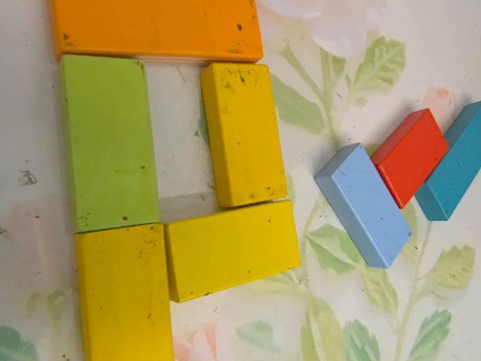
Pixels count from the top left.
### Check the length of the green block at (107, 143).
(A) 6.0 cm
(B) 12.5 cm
A

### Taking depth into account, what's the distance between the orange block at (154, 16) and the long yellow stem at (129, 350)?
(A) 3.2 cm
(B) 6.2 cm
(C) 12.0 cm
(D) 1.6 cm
C

